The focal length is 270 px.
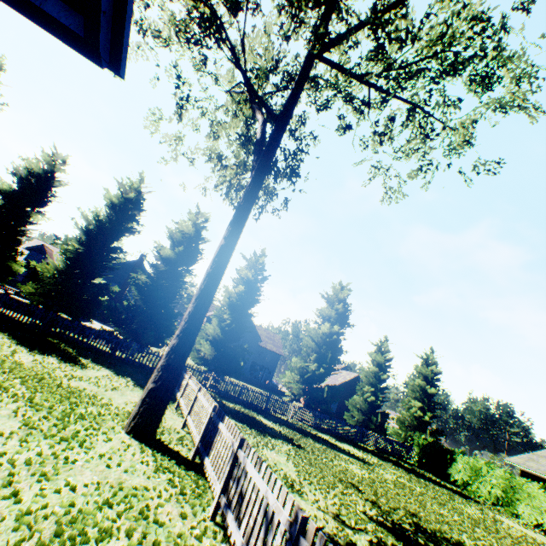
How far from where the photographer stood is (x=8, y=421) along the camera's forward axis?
547 cm

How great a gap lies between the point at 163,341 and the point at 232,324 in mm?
5450

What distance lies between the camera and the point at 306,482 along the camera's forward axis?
9.41m

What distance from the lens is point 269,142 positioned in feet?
31.6

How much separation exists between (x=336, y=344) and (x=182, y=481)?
70.5ft

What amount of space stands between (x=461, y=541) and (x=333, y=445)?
985 centimetres

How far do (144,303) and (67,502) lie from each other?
16.5 meters

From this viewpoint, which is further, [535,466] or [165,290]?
[535,466]

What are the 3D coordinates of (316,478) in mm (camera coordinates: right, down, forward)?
(1643, 7674, 10211)

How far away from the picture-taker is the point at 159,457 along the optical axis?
22.0 ft

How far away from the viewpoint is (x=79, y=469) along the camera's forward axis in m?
4.94

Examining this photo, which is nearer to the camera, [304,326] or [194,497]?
[194,497]

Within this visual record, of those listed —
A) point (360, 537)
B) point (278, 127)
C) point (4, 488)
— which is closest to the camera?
point (4, 488)

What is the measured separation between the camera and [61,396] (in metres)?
7.55

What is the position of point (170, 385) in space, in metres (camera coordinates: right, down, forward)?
(-2.91, 3.17, 7.72)

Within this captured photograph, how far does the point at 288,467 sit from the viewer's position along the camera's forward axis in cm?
1003

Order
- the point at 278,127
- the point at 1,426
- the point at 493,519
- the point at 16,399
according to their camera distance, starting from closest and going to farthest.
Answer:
the point at 1,426
the point at 16,399
the point at 278,127
the point at 493,519

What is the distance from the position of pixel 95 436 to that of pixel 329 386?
906 inches

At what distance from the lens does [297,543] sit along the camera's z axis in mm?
3246

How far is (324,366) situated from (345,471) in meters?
12.2

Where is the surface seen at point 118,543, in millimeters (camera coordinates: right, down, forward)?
(-2130, 3715, 3756)

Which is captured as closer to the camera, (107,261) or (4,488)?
(4,488)

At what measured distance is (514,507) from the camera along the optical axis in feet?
64.7
